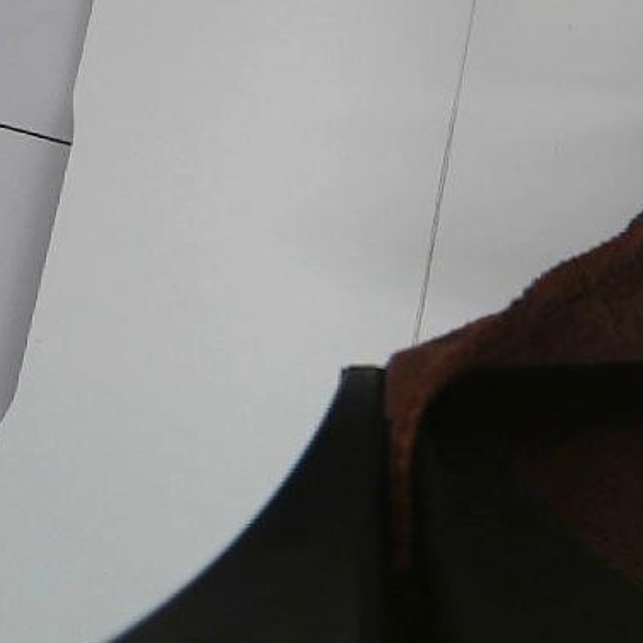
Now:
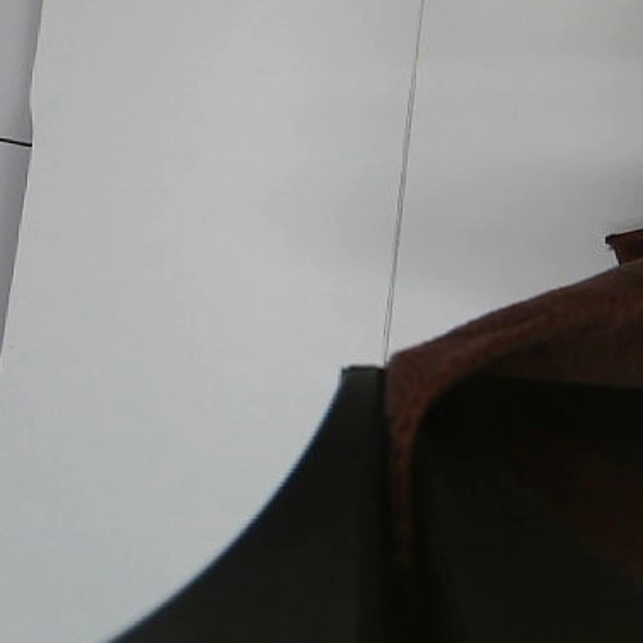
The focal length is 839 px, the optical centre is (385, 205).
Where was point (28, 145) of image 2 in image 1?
[68, 144]
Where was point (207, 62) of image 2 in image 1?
[250, 74]
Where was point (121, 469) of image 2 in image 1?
[137, 472]
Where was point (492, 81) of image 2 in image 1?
[534, 111]
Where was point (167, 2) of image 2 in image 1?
[215, 13]
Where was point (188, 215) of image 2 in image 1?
[221, 224]
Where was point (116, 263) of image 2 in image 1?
[146, 266]
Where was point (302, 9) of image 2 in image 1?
[349, 28]
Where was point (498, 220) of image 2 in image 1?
[533, 250]
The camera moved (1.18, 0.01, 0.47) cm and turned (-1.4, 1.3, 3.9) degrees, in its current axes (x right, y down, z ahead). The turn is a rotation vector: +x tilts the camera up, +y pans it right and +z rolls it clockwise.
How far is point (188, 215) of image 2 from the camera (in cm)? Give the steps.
Match in image 1: (221, 224)
Lens distortion: small
Corrected for the turn = (221, 224) rotated by (1.4, -1.3, -3.9) degrees = (202, 215)
Disparity in x = 202 - 188 = 14 px
Pixels from centre = 202 - 385 = -183 px
Depth = (focal length * move right - pixels from centre * move ahead) / disparity = (839 * 1.18 - (-183) * 0.47) / 14 = (990.02 - (-86.01)) / 14 = 1076.03 / 14 = 76.9 cm
